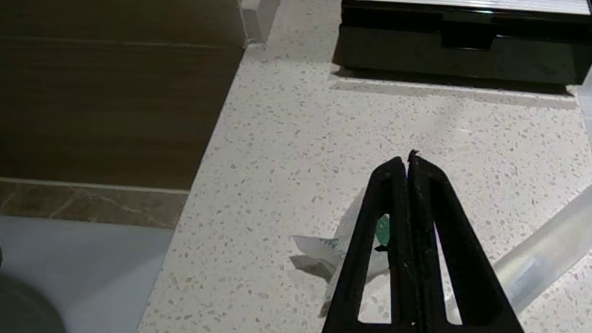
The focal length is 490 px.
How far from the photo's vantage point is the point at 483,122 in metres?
0.393

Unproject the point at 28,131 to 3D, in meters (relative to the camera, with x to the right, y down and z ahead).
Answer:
(-0.326, -0.042, 0.652)

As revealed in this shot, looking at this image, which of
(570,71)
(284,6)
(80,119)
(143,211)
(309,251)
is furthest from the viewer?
(143,211)

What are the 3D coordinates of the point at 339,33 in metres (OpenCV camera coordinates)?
(0.038, -0.111, 0.410)

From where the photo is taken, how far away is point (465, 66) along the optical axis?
1.323ft

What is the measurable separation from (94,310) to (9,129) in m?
0.252

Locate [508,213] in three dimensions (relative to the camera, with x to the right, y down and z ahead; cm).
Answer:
(15.6, 3.4, 33.3)

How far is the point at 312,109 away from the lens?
16.91 inches

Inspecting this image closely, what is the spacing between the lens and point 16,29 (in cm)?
51.9

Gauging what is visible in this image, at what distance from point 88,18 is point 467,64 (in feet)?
1.134

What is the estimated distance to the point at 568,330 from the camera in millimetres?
277

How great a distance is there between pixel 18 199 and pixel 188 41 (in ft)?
1.360

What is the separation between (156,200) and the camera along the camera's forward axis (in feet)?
2.293

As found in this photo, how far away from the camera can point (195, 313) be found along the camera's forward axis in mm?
326

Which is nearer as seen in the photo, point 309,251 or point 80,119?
point 309,251

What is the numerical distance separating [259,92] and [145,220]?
12.24 inches

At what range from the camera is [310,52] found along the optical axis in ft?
1.576

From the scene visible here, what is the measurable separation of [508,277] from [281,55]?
300 mm

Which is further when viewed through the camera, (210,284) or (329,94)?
(329,94)

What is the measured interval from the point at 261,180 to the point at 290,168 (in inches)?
0.99

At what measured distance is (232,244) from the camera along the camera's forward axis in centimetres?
35.2

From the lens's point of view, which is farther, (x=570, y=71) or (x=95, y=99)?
(x=95, y=99)

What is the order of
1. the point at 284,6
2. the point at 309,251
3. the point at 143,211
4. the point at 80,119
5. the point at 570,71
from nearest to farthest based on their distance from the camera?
the point at 309,251
the point at 570,71
the point at 284,6
the point at 80,119
the point at 143,211
